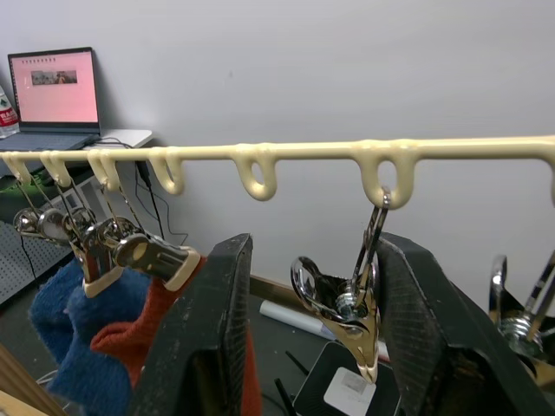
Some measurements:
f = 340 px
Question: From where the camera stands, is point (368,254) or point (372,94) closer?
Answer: point (368,254)

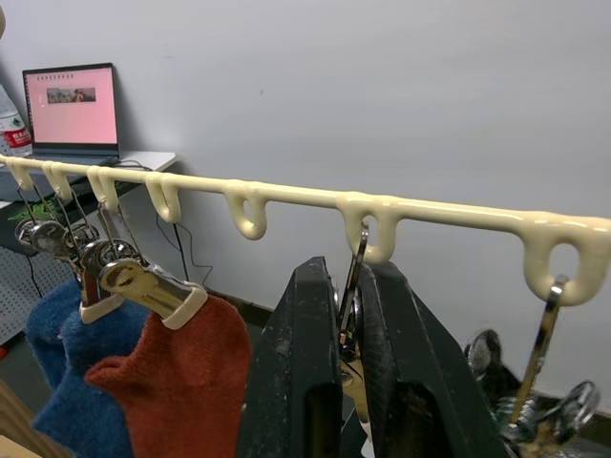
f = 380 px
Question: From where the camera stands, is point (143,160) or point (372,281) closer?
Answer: point (372,281)

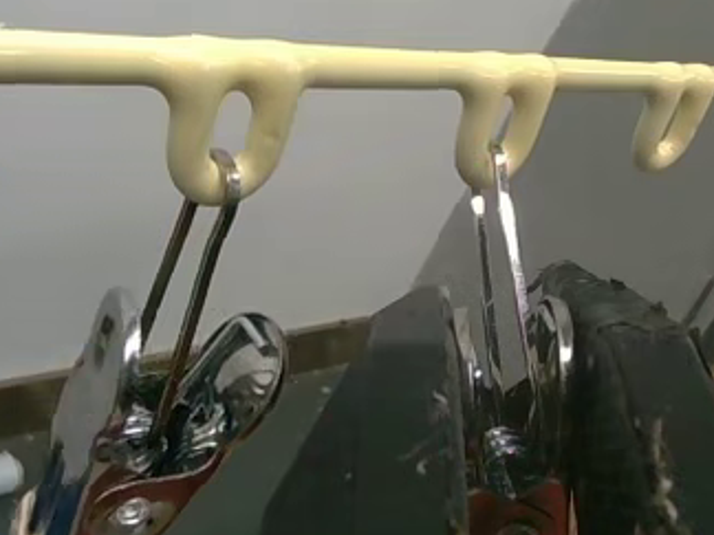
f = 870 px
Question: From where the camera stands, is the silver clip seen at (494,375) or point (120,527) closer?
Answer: silver clip seen at (494,375)

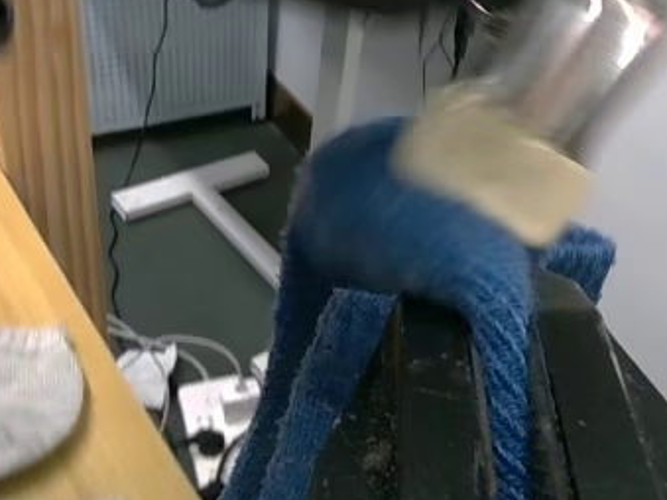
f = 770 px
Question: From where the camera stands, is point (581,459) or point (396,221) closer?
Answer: point (581,459)

